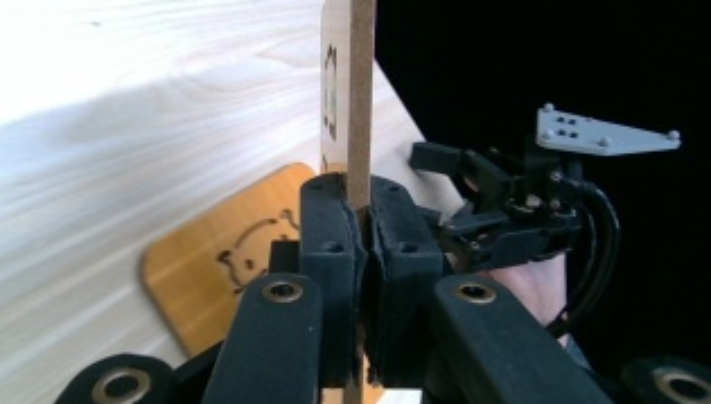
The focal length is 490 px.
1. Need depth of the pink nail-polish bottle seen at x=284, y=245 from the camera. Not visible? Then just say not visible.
not visible
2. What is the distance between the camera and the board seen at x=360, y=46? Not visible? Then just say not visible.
0.089 m.
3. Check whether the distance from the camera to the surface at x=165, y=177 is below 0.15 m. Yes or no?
No.
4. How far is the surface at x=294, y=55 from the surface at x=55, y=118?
0.194 m.
